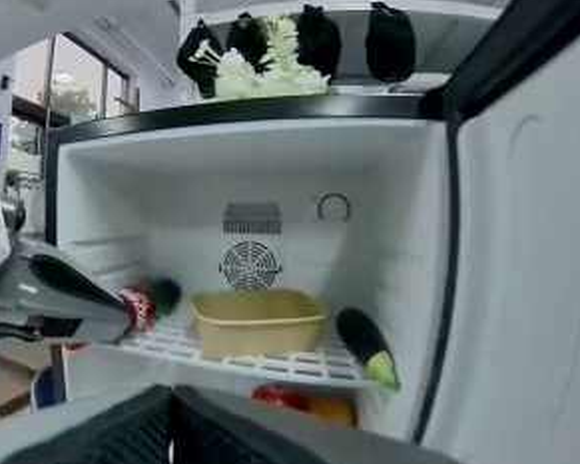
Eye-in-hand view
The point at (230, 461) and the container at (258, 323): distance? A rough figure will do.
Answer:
Best guess: 25 centimetres.
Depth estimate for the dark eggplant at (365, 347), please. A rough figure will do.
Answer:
34 centimetres, roughly.
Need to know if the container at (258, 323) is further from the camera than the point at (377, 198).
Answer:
no
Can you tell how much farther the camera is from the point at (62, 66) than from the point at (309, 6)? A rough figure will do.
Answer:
By about 276 centimetres.
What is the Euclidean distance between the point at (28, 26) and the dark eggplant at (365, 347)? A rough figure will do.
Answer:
The distance is about 287 centimetres.
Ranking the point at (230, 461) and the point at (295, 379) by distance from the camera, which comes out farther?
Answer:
My answer is the point at (295, 379).
